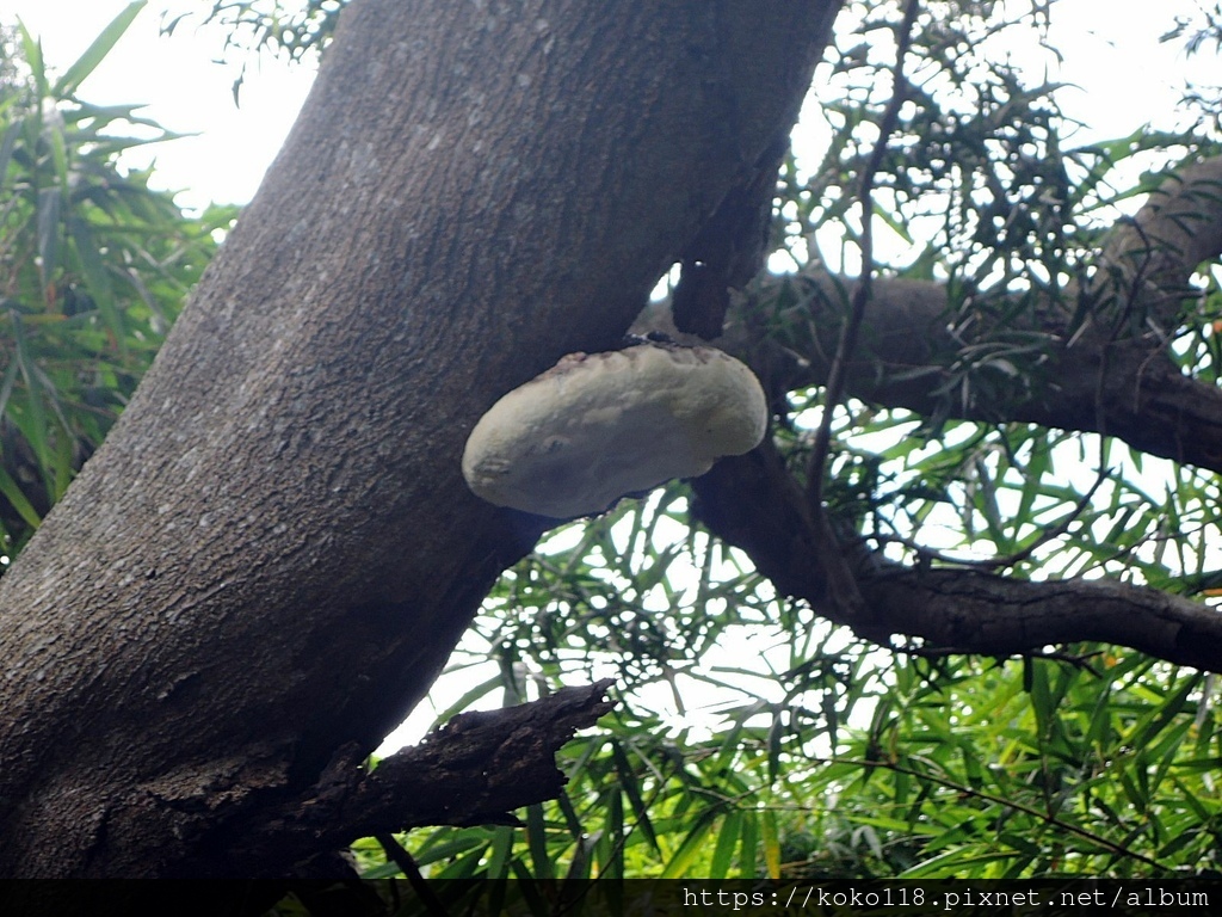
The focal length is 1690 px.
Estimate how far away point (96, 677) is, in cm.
104.9
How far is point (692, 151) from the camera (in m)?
1.11
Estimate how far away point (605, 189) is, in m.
1.09
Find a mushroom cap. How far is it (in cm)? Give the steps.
Position in the image: (613, 428)
Endpoints: (462, 469), (763, 389)
Span in pixels = √((763 - 462)² + (469 - 389)²) = 311 px
Physical span ≈ 19.0 cm
Distance = focal length × physical span / span in pixels = 1690 × 19.0 / 311 = 103.2 cm
